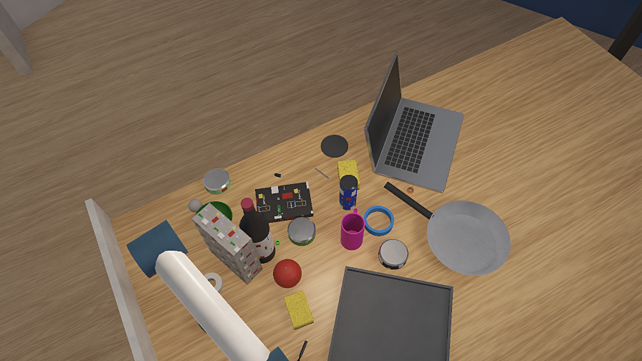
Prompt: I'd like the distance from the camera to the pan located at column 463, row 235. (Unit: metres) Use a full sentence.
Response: Measured from the camera, the pan located at column 463, row 235 is 1.35 m away.

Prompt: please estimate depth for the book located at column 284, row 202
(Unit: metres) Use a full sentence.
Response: The book located at column 284, row 202 lies at roughly 1.40 m from the camera.

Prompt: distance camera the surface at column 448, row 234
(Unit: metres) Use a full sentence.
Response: From where the picture was taken, the surface at column 448, row 234 is about 1.35 m away.

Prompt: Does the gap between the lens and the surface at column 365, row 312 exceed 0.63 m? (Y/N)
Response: Y

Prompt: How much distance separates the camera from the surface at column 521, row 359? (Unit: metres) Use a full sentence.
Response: The surface at column 521, row 359 lies at roughly 1.16 m from the camera.

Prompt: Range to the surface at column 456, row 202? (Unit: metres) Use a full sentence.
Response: The camera depth at the surface at column 456, row 202 is 1.36 m.

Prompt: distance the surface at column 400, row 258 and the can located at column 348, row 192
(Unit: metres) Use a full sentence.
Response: Measured point to point, the surface at column 400, row 258 and the can located at column 348, row 192 are 0.24 m apart.

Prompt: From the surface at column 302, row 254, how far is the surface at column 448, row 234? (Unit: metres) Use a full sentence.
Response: The vector from the surface at column 302, row 254 to the surface at column 448, row 234 has a length of 0.45 m.

